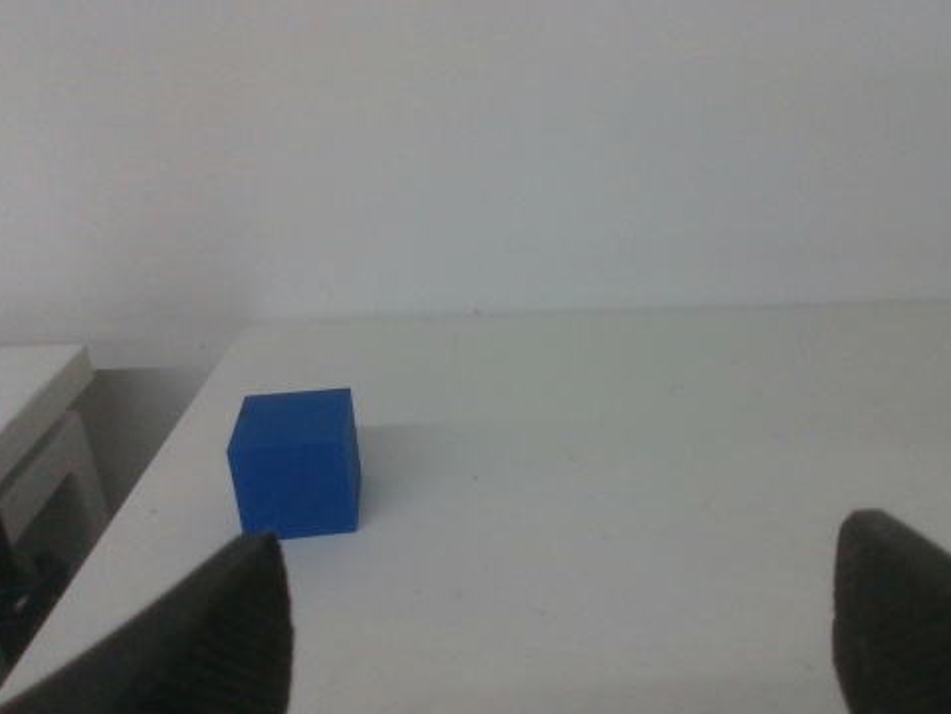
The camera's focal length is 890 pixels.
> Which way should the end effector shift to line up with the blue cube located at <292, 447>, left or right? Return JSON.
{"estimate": "left"}
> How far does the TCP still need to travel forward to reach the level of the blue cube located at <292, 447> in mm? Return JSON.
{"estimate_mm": 255}
